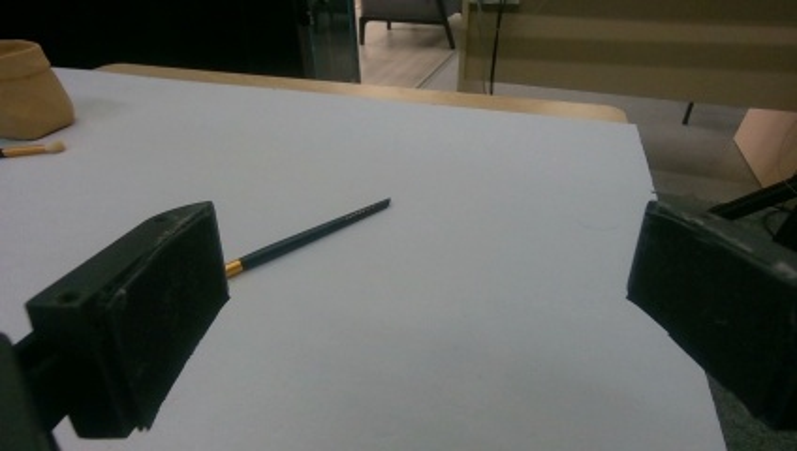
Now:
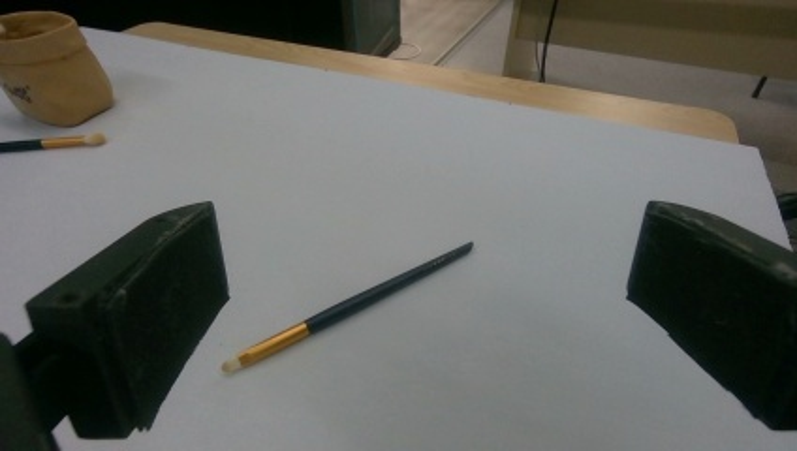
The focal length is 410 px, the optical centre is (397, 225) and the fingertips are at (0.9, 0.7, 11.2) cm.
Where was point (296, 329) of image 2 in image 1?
[231, 265]
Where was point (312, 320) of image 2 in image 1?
[247, 257]
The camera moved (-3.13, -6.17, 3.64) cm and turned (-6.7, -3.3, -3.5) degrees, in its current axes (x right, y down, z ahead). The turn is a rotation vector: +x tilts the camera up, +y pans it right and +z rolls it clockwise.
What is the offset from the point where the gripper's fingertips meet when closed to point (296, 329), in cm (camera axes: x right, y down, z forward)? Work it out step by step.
Same point in image 1: (231, 265)
Lens distortion: small
Corrected for the turn = (231, 265) rotated by (6.7, 3.3, 3.5) degrees = (258, 207)
Parallax in y = 207 − 329 = -122 px
Pixels from centre = 207 − 225 = -18 px
Depth = (focal length × move down − pixels from centre × move ahead) ÷ parallax = (410 × (-6.17) − (-18) × 3.64) ÷ (-122) = (-2529.7 − (-65.52)) ÷ (-122) = -2464.18 ÷ (-122) = 20.2 cm
Right of the camera = (x − centre x) × depth ÷ focal length = (296 − 397) × 20.2 ÷ 410 = -5.0 cm
Down from the camera = (y − centre y) × depth ÷ focal length = (329 − 225) × 20.2 ÷ 410 = 5.1 cm
Offset = (right, down, depth) − fingertips = (-5.0, 5.1, 20.2) − (0.9, 0.7, 11.2) = (-5.9, 4.4, 9.0) cm
Is that point where the fingertips would close? no
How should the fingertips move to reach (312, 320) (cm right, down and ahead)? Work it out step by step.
Same point in image 1: (247, 257)
Lens distortion: small
Corrected for the turn = (247, 257) rotated by (6.7, 3.3, 3.5) degrees = (273, 201)
Parallax in y = 201 − 320 = -119 px
Pixels from centre = 201 − 225 = -24 px
Depth = (focal length × move down − pixels from centre × move ahead) ÷ parallax = (410 × (-6.17) − (-24) × 3.64) ÷ (-119) = (-2529.7 − (-87.36)) ÷ (-119) = -2442.34 ÷ (-119) = 20.5 cm
Right of the camera = (x − centre x) × depth ÷ focal length = (312 − 397) × 20.5 ÷ 410 = -4.2 cm
Down from the camera = (y − centre y) × depth ÷ focal length = (320 − 225) × 20.5 ÷ 410 = 4.8 cm
Offset = (right, down, depth) − fingertips = (-4.2, 4.8, 20.5) − (0.9, 0.7, 11.2) = (-5.1, 4.1, 9.3) cm
Is that point where the fingertips would close? no
